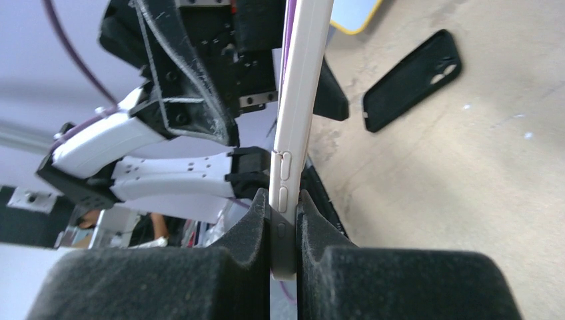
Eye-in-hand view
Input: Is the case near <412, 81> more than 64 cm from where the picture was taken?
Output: no
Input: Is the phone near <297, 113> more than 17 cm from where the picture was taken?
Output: no
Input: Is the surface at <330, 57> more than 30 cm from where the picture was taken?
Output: yes
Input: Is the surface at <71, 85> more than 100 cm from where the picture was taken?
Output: no
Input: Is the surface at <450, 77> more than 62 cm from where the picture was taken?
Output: no
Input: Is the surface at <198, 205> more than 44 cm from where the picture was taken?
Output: yes
